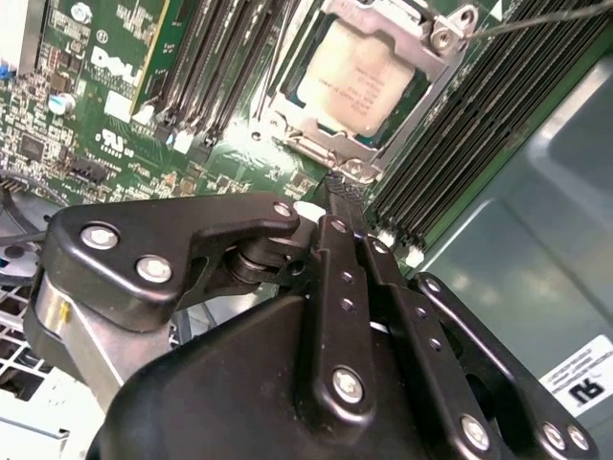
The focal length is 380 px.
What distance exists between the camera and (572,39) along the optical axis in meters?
0.163

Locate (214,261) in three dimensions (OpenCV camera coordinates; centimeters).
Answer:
(-2.4, 0.9, 9.9)

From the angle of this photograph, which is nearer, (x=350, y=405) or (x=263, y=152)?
(x=350, y=405)

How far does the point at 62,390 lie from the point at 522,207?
254 mm

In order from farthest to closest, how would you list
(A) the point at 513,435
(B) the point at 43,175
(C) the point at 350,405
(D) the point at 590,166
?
(B) the point at 43,175 > (D) the point at 590,166 > (A) the point at 513,435 > (C) the point at 350,405

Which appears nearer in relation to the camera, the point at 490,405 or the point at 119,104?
the point at 490,405

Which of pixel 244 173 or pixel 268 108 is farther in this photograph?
pixel 244 173

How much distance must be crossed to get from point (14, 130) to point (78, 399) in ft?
0.462

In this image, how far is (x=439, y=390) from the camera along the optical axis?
71 mm

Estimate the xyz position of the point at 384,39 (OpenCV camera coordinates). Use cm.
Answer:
(3.4, -8.1, 16.2)

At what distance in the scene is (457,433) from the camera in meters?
0.063

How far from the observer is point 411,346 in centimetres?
8.3

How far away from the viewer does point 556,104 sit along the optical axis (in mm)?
181

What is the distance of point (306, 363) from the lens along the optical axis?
0.219ft

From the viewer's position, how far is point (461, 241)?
20.6cm

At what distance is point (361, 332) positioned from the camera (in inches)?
3.02

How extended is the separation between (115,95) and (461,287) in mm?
196

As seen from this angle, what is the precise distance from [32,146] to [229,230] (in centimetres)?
17.1

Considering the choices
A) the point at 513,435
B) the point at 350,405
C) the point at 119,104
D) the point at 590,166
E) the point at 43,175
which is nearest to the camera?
the point at 350,405

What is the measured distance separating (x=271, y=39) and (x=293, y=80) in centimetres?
2.0

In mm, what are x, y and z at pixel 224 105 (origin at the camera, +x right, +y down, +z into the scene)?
(-39, -59, 184)

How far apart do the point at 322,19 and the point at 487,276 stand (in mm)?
137

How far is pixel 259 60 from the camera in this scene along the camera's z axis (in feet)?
0.570
